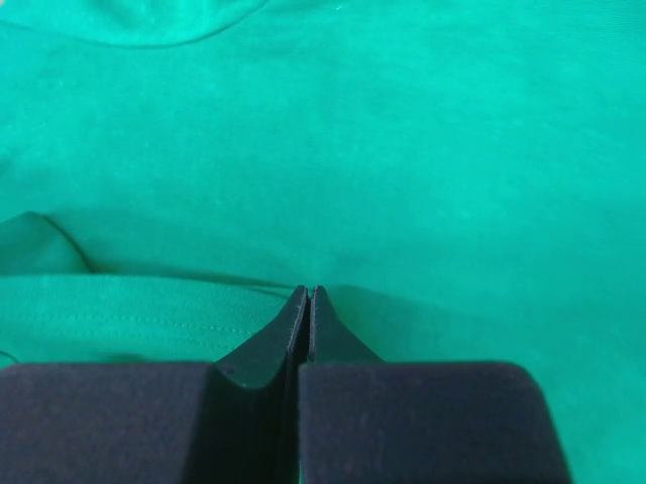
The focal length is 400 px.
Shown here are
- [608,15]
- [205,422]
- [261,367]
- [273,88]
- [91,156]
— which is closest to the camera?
[205,422]

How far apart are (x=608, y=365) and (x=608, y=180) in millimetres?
63

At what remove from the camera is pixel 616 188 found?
133 mm

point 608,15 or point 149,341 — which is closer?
point 608,15

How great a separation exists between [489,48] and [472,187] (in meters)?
0.05

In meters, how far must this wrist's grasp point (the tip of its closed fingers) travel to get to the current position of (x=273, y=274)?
0.03

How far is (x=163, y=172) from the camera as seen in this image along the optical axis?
0.19 metres

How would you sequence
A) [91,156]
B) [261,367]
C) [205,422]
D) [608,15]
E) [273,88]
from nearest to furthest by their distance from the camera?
[205,422] → [261,367] → [608,15] → [273,88] → [91,156]

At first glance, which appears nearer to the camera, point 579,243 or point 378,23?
point 579,243

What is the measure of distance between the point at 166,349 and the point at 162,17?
156 millimetres

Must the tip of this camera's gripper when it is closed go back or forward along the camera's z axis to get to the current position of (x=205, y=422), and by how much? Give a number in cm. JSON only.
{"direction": "back", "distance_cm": 11.3}

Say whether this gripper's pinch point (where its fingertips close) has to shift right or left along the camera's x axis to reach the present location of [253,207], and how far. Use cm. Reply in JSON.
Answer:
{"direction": "left", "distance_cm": 2.5}

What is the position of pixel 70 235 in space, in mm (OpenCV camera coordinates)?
(-134, -5, 205)

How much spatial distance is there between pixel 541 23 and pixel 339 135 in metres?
0.08

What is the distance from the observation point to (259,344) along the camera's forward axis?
0.303 ft

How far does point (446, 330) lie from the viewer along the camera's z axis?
0.15 m

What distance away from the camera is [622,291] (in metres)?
0.13

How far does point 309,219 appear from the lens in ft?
0.55

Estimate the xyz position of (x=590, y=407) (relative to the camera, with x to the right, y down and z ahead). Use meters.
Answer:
(0.092, 0.057, 0.136)

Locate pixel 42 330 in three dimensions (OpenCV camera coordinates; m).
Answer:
(-0.140, 0.043, 0.194)

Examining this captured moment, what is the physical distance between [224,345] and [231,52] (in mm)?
129

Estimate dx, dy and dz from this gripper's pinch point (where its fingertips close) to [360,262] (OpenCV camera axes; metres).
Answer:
(0.020, -0.012, 0.011)

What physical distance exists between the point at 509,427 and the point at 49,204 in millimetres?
242

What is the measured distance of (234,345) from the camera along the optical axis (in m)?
0.17

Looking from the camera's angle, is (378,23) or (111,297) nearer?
(378,23)

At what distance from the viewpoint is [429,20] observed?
0.15 m

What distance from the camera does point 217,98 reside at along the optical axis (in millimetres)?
179
